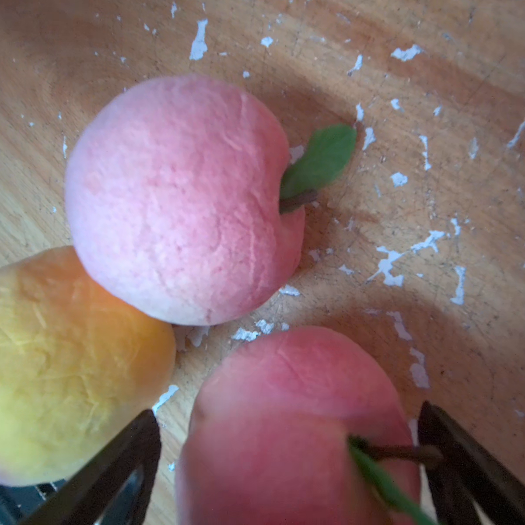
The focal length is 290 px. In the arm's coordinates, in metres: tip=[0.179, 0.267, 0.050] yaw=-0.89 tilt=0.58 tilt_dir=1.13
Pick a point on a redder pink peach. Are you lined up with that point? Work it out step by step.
Redder pink peach: pixel (297, 423)
Where the gripper would land: (291, 423)
Offset right in the image ≈ 0.008 m
Offset up in the image ≈ 0.013 m
Image right, in the arm's axes = (cos(yaw), sin(yaw)) = (cos(-0.89), sin(-0.89)) = (0.629, -0.777)
Image up, in the arm's axes = (-sin(yaw), cos(yaw)) = (0.777, 0.629)
Move = offset right × image right + offset up × image up = 0.008 × (0.629, -0.777) + 0.013 × (0.777, 0.629) = (0.015, 0.002) m
Goal = tip + move = (0.179, 0.267) + (0.015, 0.002) = (0.194, 0.269) m
Distance to move = √(0.015² + 0.002²) = 0.015 m
Lined up (within 0.02 m)? 0.015 < 0.02, so yes
